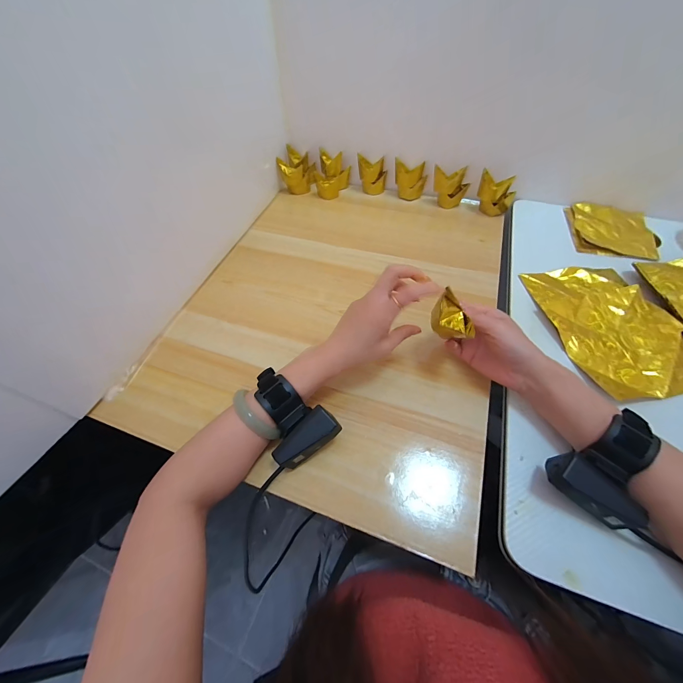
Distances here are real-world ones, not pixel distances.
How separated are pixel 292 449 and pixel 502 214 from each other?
56.2 cm

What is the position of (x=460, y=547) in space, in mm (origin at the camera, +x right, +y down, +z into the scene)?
(110, 190, 267)

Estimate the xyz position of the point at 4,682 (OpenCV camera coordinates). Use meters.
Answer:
(-0.579, 0.585, 0.498)

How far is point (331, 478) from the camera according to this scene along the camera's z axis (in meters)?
0.305

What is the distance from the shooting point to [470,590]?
30.8cm

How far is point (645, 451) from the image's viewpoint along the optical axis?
0.245 m

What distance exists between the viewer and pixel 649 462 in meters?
0.244

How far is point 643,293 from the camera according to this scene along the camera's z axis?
1.330 ft

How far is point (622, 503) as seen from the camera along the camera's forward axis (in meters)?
0.244

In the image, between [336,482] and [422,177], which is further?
[422,177]

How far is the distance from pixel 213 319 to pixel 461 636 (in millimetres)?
434

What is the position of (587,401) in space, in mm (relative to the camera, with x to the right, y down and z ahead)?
(234, 57, 276)

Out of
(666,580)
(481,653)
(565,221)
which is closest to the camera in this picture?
(481,653)

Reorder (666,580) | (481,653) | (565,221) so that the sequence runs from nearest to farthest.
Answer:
(481,653) < (666,580) < (565,221)

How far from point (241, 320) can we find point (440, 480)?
337 millimetres

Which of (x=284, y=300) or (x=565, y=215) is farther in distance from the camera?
(x=565, y=215)

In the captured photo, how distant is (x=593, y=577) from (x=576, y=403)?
5.74 inches

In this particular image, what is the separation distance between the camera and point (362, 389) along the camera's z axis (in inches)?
14.35

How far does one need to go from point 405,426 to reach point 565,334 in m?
0.242

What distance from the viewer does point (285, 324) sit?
0.429 metres

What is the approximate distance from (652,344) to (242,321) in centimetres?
54.4

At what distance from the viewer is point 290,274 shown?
0.489 m

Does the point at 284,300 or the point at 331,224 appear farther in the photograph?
the point at 331,224
